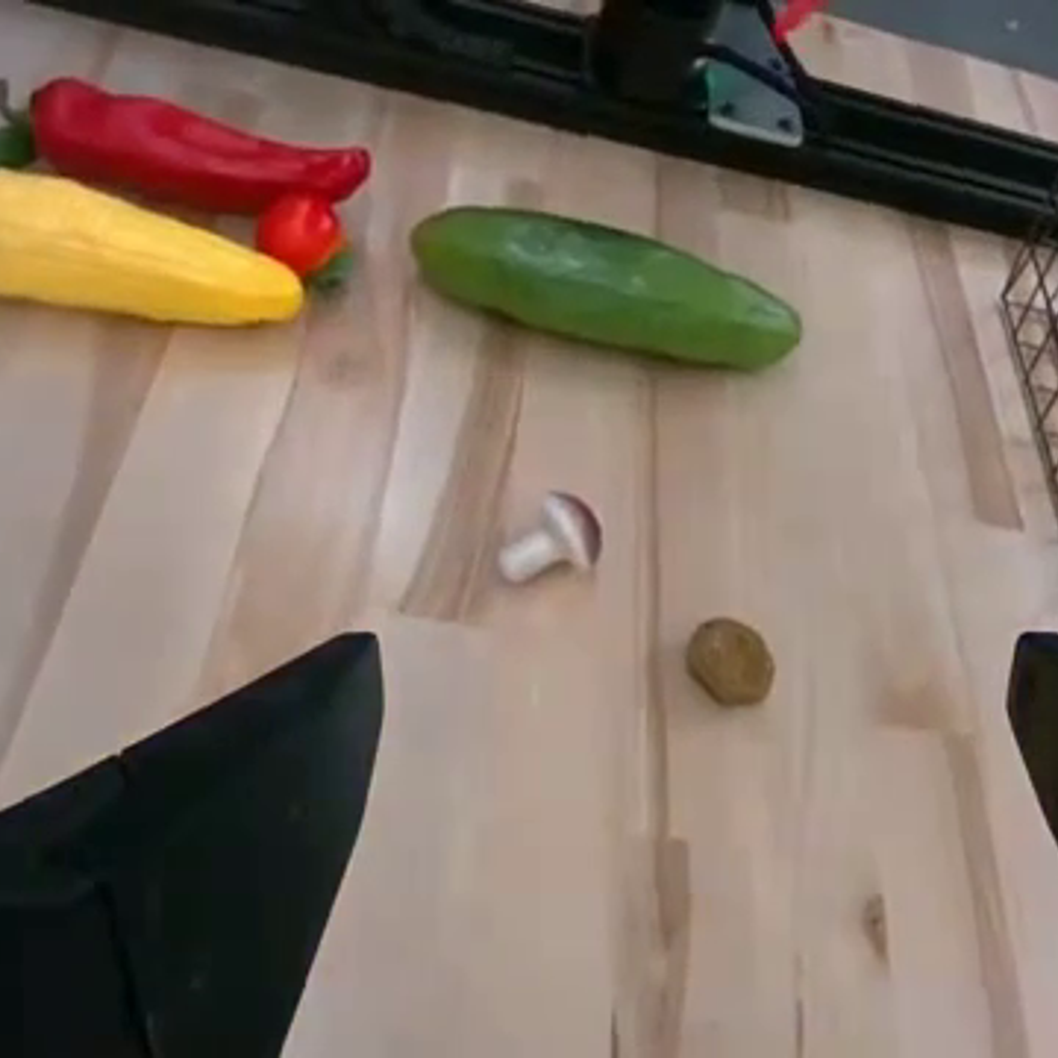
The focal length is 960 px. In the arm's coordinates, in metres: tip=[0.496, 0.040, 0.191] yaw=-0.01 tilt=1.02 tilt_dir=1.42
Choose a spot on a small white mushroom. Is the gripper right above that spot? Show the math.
Small white mushroom: at (565, 542)
Spot straight below the gripper: (506, 1004)
Offset right in the image ≈ 0.007 m
Offset up in the image ≈ 0.143 m
Image right, in the arm's axes = (cos(yaw), sin(yaw)) = (cos(-0.01), sin(-0.01)) = (1.000, -0.010)
Image up, in the arm's axes = (-sin(yaw), cos(yaw)) = (0.010, 1.000)
Move = offset right * image right + offset up * image up = 0.007 * (1.000, -0.010) + 0.143 * (0.010, 1.000) = (0.008, 0.143) m
Target = tip + move = (0.496, 0.040) + (0.008, 0.143) = (0.504, 0.183) m
Distance to move = sqrt(0.008^2 + 0.143^2) = 0.143 m
Lined up (within 0.02 m)? 0.143 >= 0.02, so no
